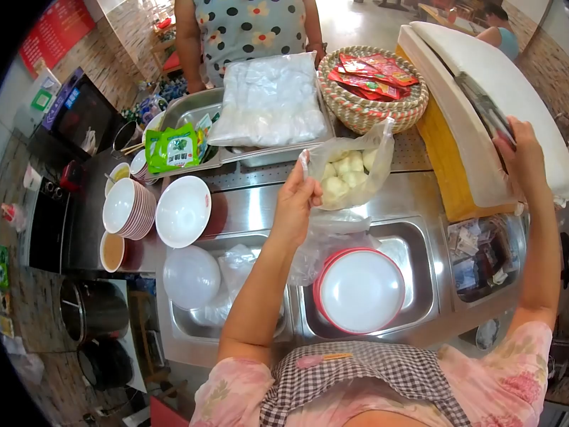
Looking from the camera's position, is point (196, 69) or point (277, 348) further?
point (196, 69)

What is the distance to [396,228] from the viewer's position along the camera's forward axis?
51.9cm

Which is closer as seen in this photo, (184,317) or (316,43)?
(184,317)

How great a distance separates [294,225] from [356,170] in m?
0.243

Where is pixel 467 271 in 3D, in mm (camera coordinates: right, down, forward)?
(459, 149, 398)

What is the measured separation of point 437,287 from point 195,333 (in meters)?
0.588

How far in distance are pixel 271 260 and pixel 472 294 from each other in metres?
0.569

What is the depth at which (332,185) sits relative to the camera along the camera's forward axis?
1.431 feet

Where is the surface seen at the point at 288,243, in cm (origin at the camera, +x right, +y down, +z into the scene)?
(0.6, 4.5, 32.7)

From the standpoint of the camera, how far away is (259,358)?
297mm

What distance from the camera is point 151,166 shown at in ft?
1.742

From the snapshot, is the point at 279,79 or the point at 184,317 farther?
the point at 279,79

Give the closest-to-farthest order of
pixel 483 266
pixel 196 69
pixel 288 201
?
pixel 288 201
pixel 483 266
pixel 196 69

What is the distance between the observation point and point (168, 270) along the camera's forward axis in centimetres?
45.5

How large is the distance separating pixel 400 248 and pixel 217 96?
719 mm

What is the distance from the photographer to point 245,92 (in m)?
0.526

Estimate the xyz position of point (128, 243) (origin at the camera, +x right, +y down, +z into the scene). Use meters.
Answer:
(-0.536, 0.097, 0.601)

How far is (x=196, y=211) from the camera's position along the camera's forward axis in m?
0.539

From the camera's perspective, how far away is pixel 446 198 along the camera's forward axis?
16.86 inches

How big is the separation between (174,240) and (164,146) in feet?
0.907

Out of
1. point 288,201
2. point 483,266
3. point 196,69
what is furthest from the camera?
point 196,69

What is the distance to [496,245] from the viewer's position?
0.412 meters

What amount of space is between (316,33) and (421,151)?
0.697 m
